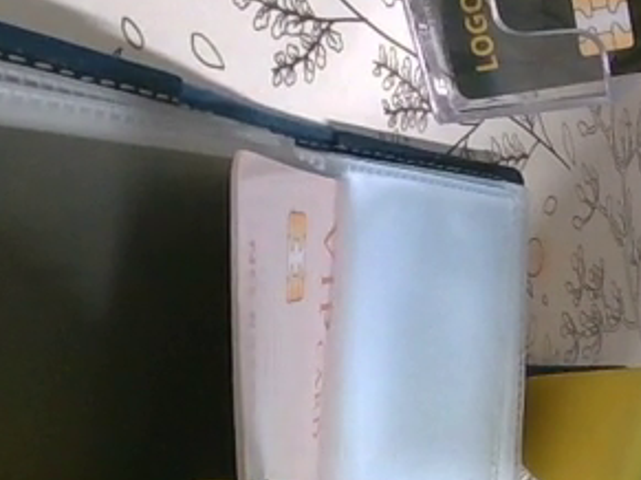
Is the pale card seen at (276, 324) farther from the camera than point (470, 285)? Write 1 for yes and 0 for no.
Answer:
0
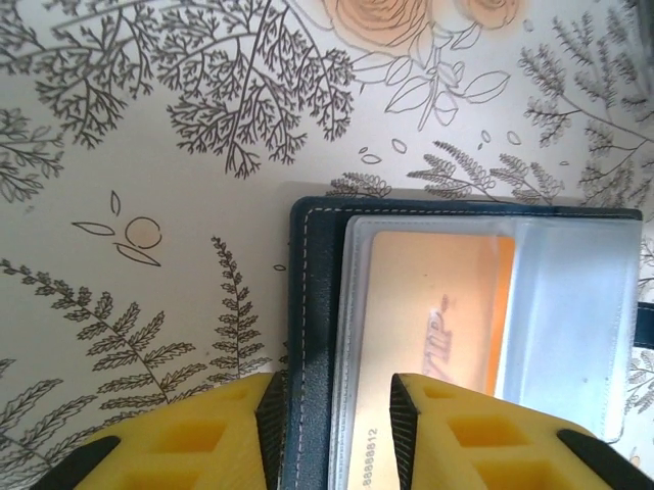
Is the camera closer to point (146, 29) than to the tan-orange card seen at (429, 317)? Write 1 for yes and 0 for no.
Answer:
1
